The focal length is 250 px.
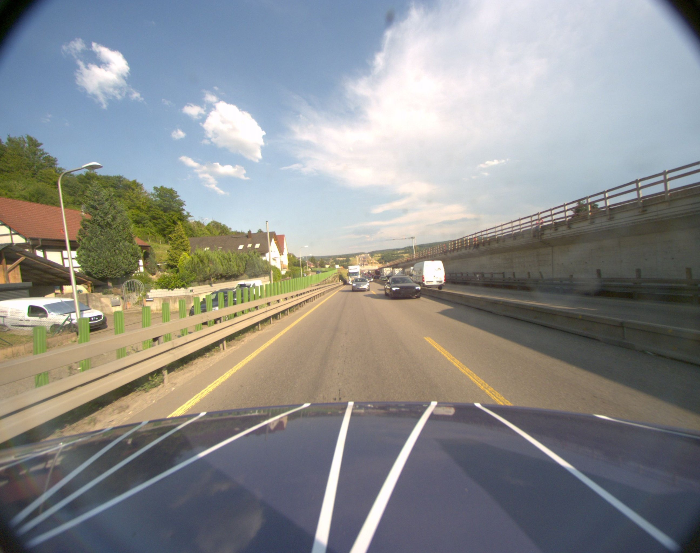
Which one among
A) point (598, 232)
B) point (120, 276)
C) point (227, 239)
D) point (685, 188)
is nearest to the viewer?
point (685, 188)

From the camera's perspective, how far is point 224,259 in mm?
22872

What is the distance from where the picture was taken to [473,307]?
34.4ft

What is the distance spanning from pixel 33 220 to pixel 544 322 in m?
35.2

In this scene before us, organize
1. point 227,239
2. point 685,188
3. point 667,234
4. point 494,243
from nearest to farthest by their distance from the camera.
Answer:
point 685,188 < point 667,234 < point 494,243 < point 227,239

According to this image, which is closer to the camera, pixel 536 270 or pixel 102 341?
pixel 102 341

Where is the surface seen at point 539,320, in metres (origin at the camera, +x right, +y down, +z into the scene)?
(5.17, 1.13, 6.74)

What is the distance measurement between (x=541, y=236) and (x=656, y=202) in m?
7.55

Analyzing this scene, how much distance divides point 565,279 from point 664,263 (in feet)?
15.3

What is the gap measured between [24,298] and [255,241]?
3471 centimetres

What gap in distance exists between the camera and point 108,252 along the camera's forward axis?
1696 centimetres

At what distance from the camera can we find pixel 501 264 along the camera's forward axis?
88.9 ft

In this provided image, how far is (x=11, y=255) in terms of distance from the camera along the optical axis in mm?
14060

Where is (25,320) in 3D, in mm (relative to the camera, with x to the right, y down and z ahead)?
(-15355, 1915, 11572)

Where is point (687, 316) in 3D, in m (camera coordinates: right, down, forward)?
(10.46, 1.16, 7.64)

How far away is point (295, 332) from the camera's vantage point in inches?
294

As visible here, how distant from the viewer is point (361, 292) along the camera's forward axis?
25049 millimetres

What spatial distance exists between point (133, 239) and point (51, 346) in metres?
11.4

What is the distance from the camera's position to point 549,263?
2046 cm

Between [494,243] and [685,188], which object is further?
[494,243]

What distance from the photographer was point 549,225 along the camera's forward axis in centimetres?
1894

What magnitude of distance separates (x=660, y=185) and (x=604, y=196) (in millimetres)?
2587
